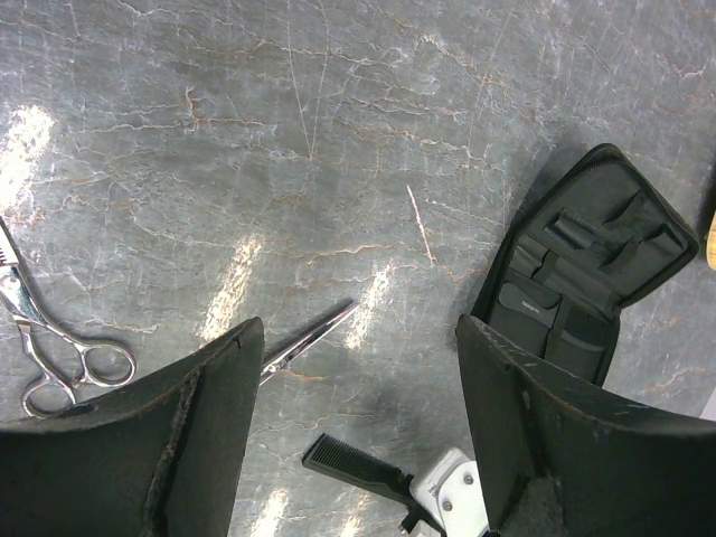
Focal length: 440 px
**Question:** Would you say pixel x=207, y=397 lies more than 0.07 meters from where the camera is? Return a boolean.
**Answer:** true

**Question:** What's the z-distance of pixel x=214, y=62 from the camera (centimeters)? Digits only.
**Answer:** 22.5

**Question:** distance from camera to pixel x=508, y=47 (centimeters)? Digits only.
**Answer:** 31.5

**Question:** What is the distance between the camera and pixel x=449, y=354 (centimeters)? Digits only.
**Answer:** 37.8

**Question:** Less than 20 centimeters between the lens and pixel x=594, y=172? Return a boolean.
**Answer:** false

